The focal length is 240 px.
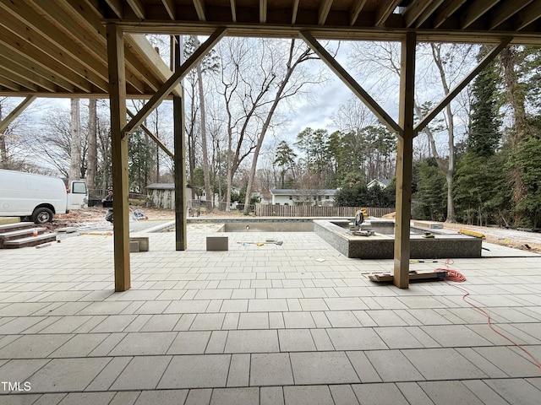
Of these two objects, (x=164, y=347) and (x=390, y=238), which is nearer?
(x=164, y=347)

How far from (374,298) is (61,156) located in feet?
75.5

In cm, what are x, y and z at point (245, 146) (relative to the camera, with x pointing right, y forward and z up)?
(-182, 1720, 411)

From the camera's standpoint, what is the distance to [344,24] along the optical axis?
8.87 ft

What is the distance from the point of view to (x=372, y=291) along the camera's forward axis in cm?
286

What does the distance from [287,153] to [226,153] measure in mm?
6673

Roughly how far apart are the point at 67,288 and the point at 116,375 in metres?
2.10

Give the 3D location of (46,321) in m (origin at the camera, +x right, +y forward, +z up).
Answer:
(-2.06, 2.17, -1.10)

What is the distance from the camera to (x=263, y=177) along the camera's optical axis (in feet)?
92.2

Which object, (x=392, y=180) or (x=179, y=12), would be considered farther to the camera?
(x=392, y=180)

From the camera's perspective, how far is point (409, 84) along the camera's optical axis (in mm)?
2832

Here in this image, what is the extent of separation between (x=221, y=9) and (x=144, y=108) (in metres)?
1.41

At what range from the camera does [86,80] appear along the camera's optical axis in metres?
4.22

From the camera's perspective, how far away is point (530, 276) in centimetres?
345

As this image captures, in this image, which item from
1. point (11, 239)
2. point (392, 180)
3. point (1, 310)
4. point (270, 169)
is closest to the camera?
point (1, 310)

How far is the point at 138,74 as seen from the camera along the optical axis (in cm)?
380

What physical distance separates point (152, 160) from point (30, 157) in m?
7.74

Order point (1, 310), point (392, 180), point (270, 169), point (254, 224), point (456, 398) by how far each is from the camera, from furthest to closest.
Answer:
point (270, 169) → point (392, 180) → point (254, 224) → point (1, 310) → point (456, 398)

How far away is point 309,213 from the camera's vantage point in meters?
14.1

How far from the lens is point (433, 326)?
6.93ft

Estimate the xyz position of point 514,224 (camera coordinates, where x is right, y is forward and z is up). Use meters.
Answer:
(10.64, 10.27, -0.94)

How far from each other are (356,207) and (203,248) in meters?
12.6

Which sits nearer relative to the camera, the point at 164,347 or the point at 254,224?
the point at 164,347
